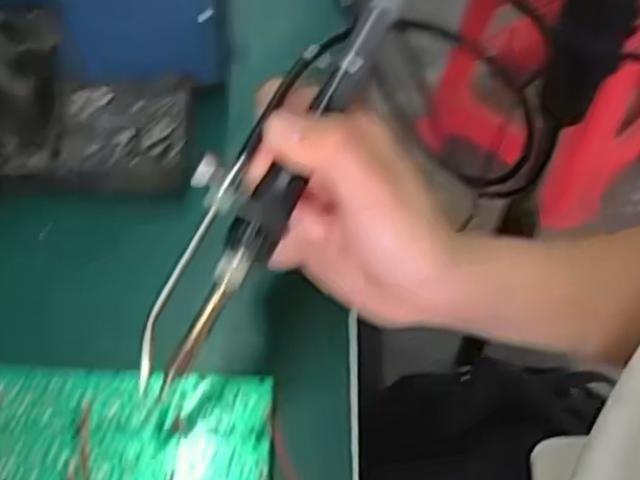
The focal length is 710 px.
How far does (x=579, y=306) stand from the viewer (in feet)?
1.140

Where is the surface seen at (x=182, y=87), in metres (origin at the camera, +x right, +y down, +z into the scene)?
(-0.079, -0.086, 0.401)

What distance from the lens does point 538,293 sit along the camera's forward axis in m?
0.334

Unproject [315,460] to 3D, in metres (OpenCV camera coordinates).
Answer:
(-0.003, 0.102, 0.326)

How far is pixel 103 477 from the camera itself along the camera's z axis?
0.837ft

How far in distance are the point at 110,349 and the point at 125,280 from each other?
0.054 meters

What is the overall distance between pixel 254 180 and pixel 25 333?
8.66 inches

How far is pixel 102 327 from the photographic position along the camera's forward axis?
0.426 meters

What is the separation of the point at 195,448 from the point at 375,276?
97 millimetres

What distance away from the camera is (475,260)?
30.9 cm

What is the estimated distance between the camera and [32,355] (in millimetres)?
422

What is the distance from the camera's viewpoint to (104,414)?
0.884ft

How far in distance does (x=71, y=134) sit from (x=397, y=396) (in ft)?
1.167

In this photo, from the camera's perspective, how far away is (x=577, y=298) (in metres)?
0.345

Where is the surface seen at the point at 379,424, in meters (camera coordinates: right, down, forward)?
(0.048, 0.156, 0.600)

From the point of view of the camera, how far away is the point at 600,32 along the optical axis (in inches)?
22.49

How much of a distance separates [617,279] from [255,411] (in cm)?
18.8

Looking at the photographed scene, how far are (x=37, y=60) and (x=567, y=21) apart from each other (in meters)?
0.404
